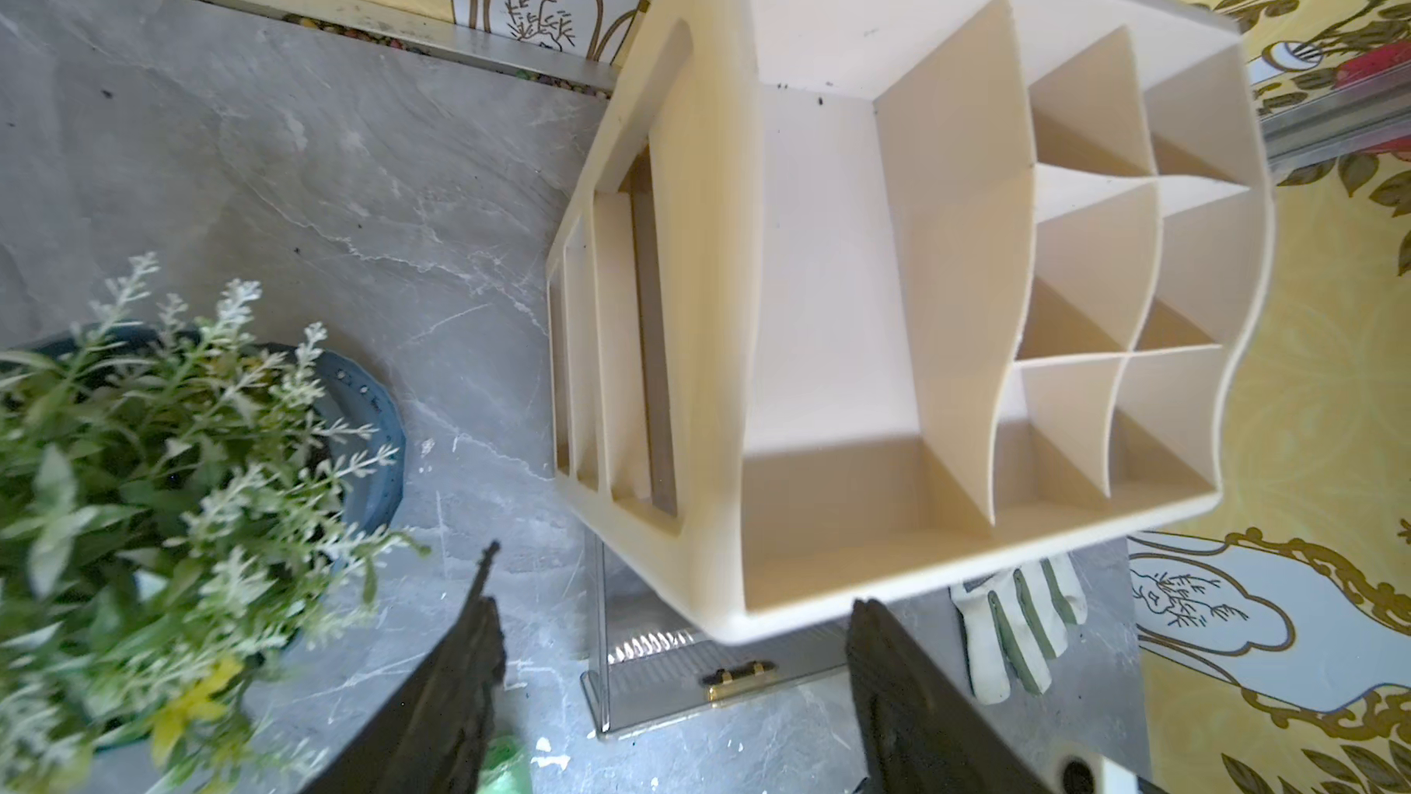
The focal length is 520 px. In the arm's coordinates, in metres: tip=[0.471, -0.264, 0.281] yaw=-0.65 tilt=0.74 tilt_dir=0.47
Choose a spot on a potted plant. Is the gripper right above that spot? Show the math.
Potted plant: at (138, 472)
Spot straight below the gripper: (517, 490)
Offset right in the picture: about -0.128 m
Offset up in the picture: about 0.022 m
Picture right, in the arm's axes = (cos(yaw), sin(yaw)) = (cos(-0.65), sin(-0.65)) = (0.796, -0.605)
Picture up, in the arm's axes = (-sin(yaw), cos(yaw)) = (0.605, 0.796)
Move = offset right * picture right + offset up * picture up = -0.128 * (0.796, -0.605) + 0.022 * (0.605, 0.796) = (-0.089, 0.095) m
New position = tip + move = (0.471, -0.264) + (-0.089, 0.095) = (0.382, -0.169) m
Length of the move = sqrt((-0.089)^2 + 0.095^2) = 0.130 m
Lined up (within 0.02 m)? 0.130 >= 0.02, so no
